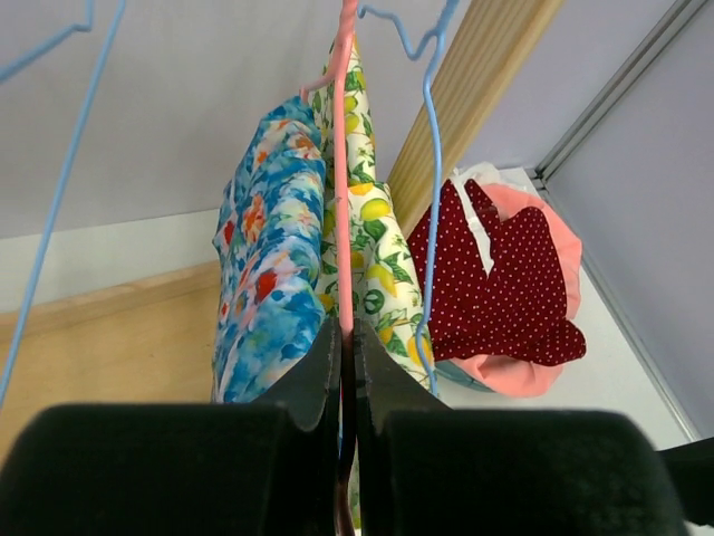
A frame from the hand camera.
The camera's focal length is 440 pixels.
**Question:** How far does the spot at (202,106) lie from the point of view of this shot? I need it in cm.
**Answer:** About 53.0 cm from the camera.

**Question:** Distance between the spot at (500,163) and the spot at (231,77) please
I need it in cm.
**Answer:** Approximately 58.6 cm.

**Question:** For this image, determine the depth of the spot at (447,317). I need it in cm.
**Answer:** About 54.7 cm.

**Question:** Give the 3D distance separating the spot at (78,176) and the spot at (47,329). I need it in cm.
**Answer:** Around 20.4 cm.

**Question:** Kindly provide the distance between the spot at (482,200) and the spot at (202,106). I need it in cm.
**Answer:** ~38.9 cm

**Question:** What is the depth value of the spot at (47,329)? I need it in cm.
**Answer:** 56.1 cm from the camera.

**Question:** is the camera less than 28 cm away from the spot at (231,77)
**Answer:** no

